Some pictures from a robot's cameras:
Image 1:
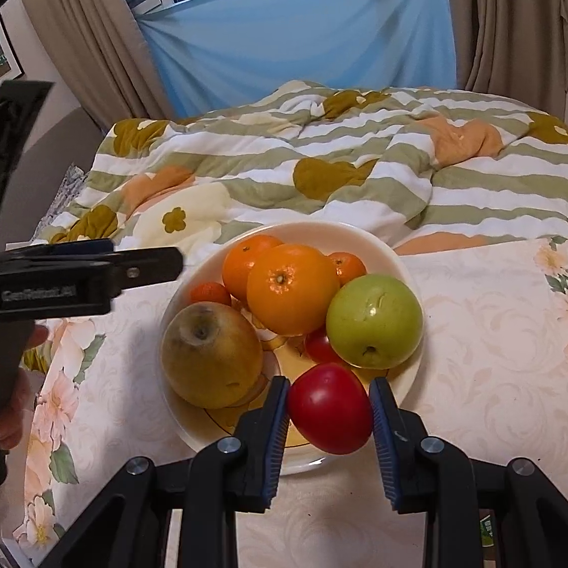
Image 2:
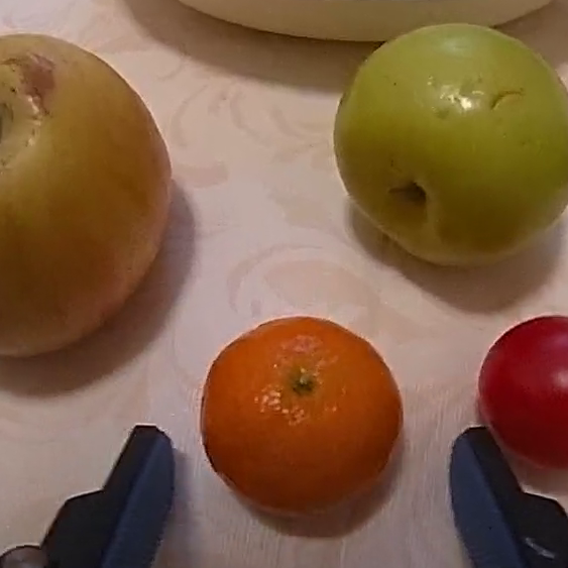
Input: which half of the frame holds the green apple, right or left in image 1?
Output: right
